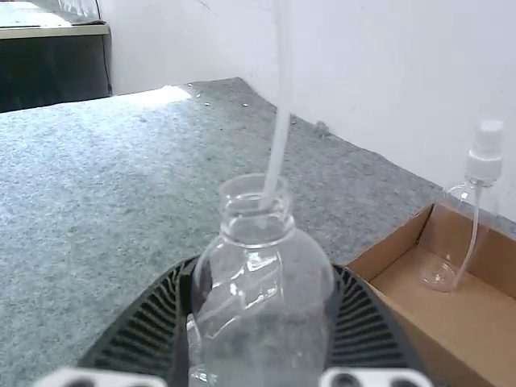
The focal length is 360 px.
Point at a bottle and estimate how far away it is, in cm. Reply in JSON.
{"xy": [264, 281], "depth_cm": 10.8}
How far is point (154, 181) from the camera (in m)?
0.40
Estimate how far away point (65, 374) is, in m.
0.07
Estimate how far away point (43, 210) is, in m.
0.34
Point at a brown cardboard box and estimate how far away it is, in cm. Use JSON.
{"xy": [461, 330], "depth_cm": 28.0}
